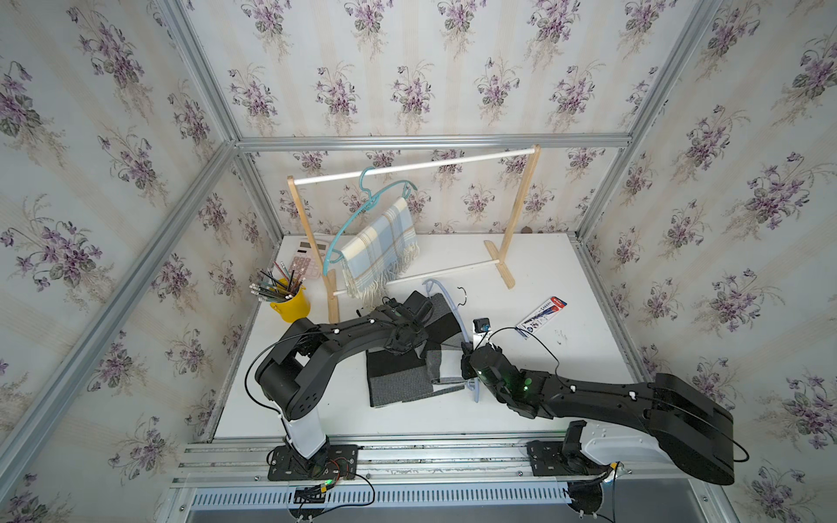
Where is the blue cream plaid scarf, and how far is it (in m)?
(383, 254), 0.915 m
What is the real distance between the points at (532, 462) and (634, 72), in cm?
102.3
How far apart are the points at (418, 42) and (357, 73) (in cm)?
17.6
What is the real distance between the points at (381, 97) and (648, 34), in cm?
68.7
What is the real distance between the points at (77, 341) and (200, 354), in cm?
32.7
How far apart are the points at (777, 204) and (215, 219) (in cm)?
130.8
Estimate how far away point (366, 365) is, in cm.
89.1
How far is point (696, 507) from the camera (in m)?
0.704
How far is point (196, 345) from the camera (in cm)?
82.6
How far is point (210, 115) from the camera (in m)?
0.869
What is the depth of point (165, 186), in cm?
72.7
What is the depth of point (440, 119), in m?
0.948
